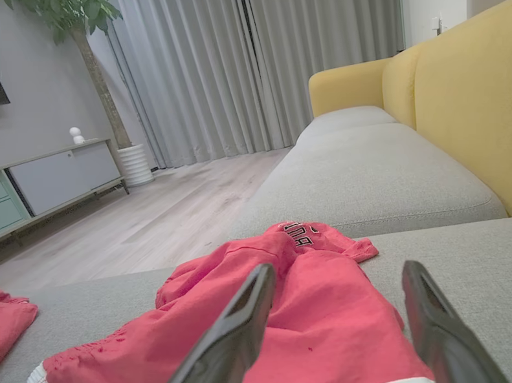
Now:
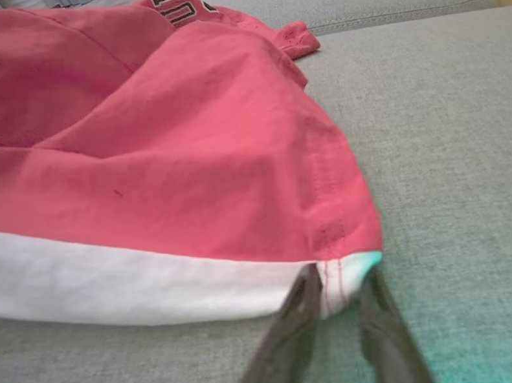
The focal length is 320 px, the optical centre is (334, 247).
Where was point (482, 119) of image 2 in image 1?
[485, 317]
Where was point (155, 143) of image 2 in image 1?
[291, 323]
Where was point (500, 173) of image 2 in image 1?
[495, 356]
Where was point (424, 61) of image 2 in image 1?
[447, 270]
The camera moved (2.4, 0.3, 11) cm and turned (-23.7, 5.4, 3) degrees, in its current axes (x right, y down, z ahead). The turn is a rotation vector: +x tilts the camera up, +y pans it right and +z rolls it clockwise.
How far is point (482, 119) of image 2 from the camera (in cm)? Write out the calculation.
In image 1: (485, 317)
Lens distortion: small
Without the rotation = (485, 317) rotated by (23.7, -5.4, -3) degrees = (449, 176)
Shift in y = 176 - 119 = 57 px
Pixels from centre = 176 - 247 = -71 px
Depth = (focal length × move down - pixels from centre × move ahead) / shift = (320 × 0.3 - (-71) × 11) / 57 = (96 - (-781)) / 57 = 877 / 57 = 15.4 cm
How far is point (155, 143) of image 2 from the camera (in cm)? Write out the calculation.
In image 1: (291, 323)
Lens distortion: small
Without the rotation = (291, 323) rotated by (23.7, -5.4, -3) degrees = (261, 192)
Shift in x = 261 - 155 = 106 px
Pixels from centre = 261 - 334 = -73 px
Depth = (focal length × move right - pixels from centre × move ahead) / shift = (320 × 2.4 - (-73) × 11) / 106 = (768 - (-803)) / 106 = 1571 / 106 = 14.8 cm
